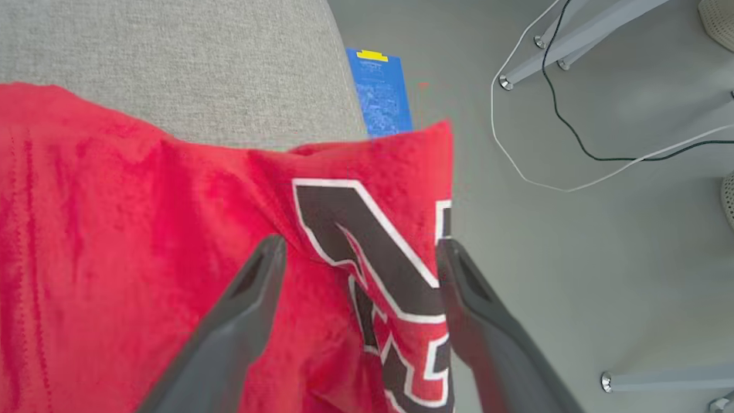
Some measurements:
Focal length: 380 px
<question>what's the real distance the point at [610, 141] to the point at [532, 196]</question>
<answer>40.3 cm.</answer>
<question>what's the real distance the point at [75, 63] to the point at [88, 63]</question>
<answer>0.6 cm.</answer>
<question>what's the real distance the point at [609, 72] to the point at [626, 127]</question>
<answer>19.1 cm.</answer>
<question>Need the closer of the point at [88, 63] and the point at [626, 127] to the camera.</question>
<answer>The point at [88, 63].</answer>
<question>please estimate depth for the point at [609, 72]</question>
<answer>127.0 cm.</answer>
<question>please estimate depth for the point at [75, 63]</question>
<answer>18.2 cm.</answer>
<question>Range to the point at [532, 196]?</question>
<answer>101.1 cm.</answer>
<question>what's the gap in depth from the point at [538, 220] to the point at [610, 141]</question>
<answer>20.7 cm.</answer>
